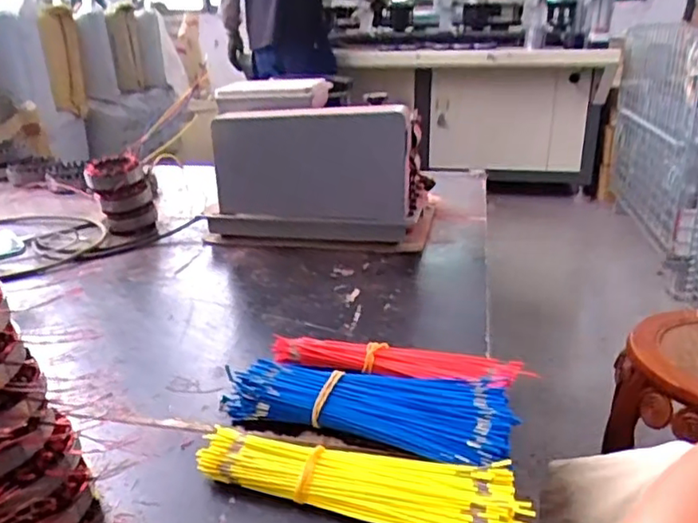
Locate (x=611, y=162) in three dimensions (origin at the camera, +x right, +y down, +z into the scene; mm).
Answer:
(1130, -428, 2629)

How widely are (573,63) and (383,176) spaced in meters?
1.59

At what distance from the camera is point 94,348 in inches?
26.17

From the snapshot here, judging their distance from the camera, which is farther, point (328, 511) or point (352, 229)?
point (352, 229)

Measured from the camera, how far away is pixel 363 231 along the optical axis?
901mm

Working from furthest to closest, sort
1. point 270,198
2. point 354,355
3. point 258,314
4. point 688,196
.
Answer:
point 688,196
point 270,198
point 258,314
point 354,355

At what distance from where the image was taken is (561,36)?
254.5 cm

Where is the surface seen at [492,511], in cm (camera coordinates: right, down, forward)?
(10.0, 17.4, 42.4)

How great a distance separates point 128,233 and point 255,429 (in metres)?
0.61

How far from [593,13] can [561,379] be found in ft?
5.59

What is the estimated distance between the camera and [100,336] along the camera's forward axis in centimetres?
69.7

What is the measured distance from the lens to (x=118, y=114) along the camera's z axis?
2323 millimetres

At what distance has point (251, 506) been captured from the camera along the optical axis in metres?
0.46

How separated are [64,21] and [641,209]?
2.12m

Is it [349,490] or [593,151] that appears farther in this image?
[593,151]

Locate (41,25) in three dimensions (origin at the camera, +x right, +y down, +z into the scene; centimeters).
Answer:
(-98.3, -75.5, 195.0)

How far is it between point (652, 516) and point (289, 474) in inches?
9.89

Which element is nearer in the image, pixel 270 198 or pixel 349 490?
pixel 349 490

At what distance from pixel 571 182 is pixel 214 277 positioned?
89.35 inches

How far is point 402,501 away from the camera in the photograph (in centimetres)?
43.5

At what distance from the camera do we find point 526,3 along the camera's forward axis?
2488 millimetres

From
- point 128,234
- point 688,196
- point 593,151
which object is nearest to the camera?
point 128,234

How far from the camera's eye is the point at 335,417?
20.17 inches
